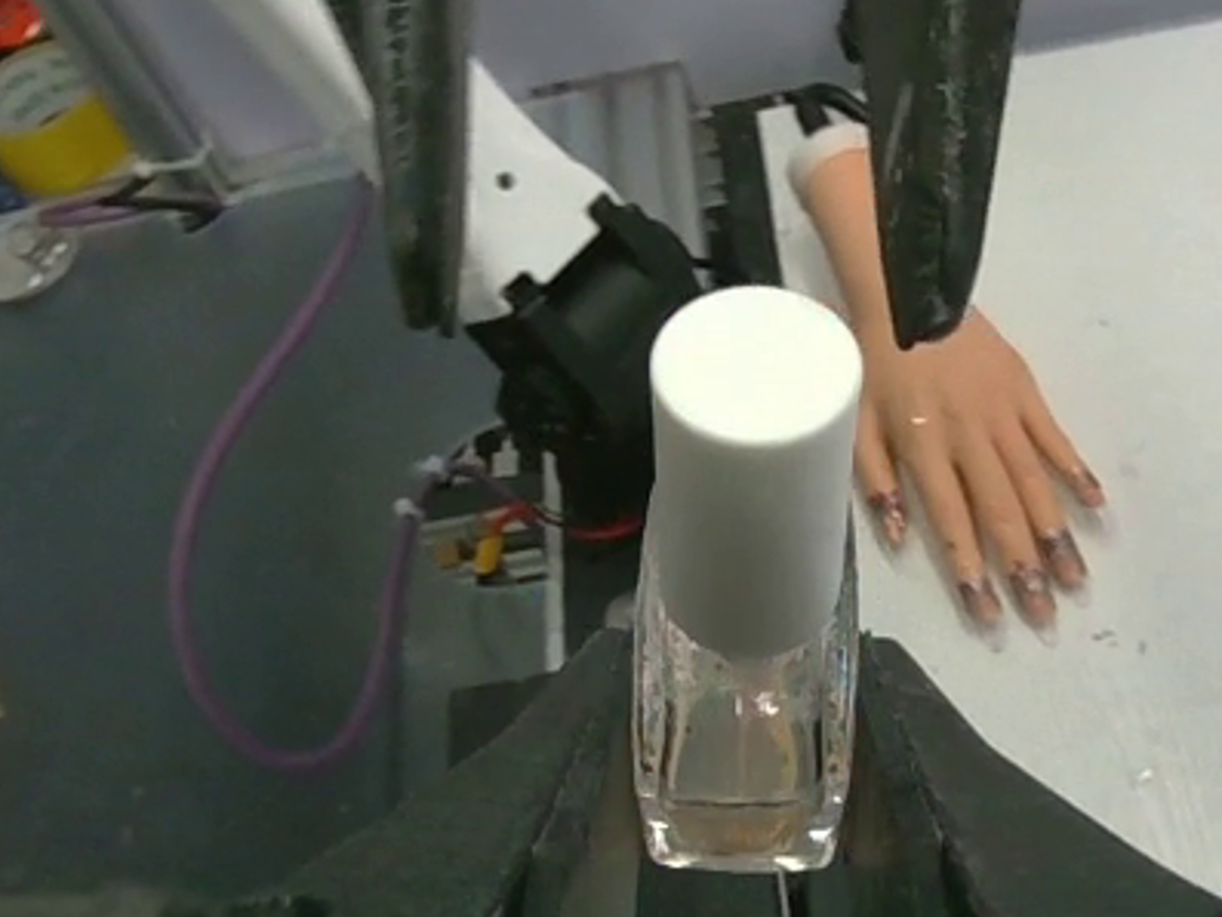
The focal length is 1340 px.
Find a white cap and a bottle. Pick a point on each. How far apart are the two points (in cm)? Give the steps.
White cap: at (755, 355), depth: about 9.4 cm
Bottle: at (746, 601), depth: about 10.6 cm
Difference in the image plane: about 1.8 cm
Depth difference = 10.6 - 9.4 = 1.2 cm
Total distance = sqrt(difference in the image plane^2 + depth difference^2) = sqrt(1.8^2 + 1.2^2) = 2.2 cm
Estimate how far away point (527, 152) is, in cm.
49.4
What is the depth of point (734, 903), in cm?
51.1
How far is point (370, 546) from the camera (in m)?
0.635
